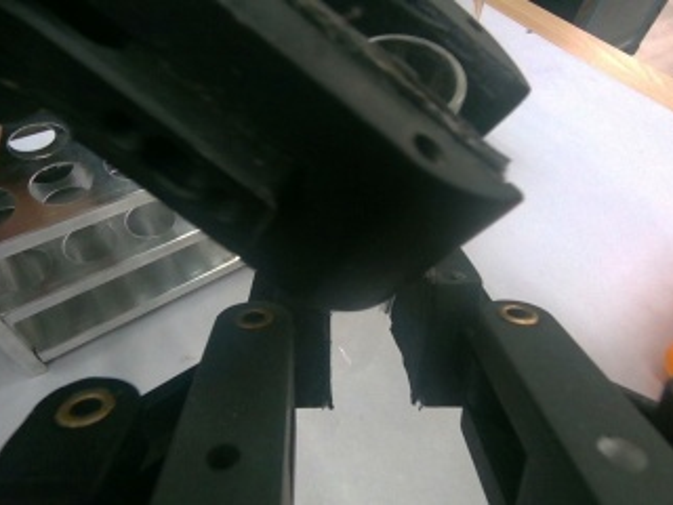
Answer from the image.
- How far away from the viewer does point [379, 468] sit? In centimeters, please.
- 17.1 centimetres
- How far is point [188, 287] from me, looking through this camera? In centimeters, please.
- 19.8 centimetres
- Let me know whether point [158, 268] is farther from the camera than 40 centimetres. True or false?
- false
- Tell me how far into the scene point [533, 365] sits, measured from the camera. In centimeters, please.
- 7.1 centimetres
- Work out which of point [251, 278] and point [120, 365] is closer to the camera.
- point [120, 365]
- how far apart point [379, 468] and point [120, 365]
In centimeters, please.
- 11.0 centimetres
